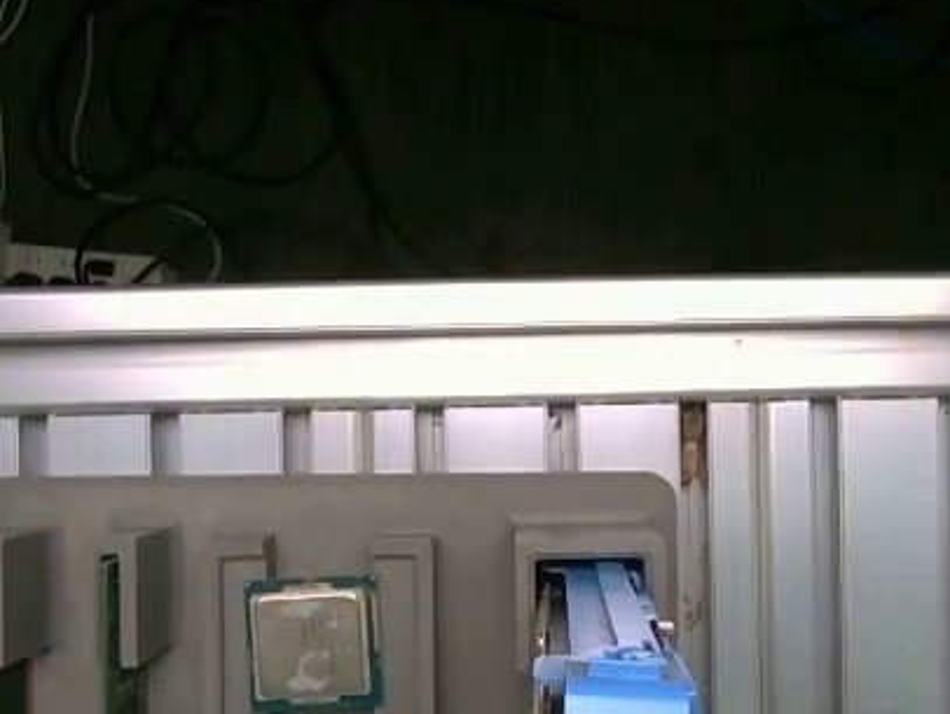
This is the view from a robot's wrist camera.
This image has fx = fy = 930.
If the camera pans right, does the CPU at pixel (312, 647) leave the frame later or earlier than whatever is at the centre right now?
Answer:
Earlier.
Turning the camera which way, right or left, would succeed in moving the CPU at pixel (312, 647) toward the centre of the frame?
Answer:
Left.
